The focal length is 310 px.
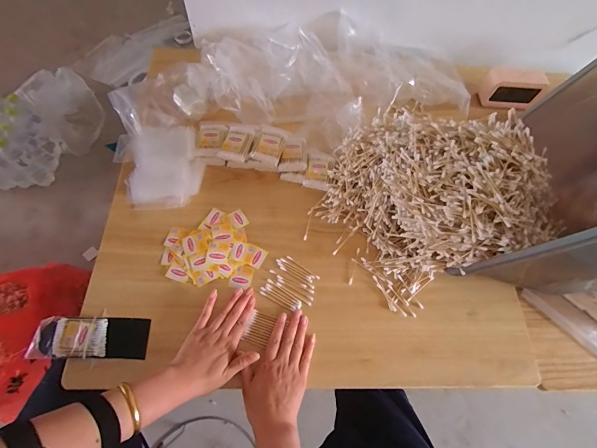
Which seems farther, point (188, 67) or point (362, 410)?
point (188, 67)

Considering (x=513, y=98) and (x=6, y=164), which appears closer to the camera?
(x=513, y=98)

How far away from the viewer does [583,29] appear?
0.832 meters

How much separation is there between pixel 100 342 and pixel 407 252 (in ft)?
1.775

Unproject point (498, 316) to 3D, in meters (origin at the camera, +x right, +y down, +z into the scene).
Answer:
(0.361, 0.166, 0.550)

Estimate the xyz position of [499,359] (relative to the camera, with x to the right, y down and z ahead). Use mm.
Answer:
(342, 230, 518)

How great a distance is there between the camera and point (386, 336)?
52.1 centimetres

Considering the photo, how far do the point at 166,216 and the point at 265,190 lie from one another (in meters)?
0.199

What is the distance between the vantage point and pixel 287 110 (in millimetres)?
725

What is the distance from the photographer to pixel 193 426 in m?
0.884

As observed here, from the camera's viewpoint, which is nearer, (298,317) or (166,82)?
(298,317)

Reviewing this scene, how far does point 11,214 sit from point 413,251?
1.356 metres

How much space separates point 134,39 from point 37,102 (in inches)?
22.31

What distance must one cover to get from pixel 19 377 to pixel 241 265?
0.594 meters

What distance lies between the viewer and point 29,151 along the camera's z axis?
1.018m

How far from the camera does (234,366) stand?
1.537 feet

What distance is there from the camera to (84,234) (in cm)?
109.1

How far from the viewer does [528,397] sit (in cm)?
95.4

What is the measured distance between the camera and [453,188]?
481mm

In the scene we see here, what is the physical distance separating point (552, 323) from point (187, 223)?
71.1 centimetres

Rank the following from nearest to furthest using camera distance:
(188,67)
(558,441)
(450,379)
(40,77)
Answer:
1. (450,379)
2. (188,67)
3. (558,441)
4. (40,77)

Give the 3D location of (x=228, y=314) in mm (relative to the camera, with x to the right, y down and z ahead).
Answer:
(-117, 151, 507)

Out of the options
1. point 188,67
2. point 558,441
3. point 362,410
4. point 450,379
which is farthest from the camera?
point 558,441
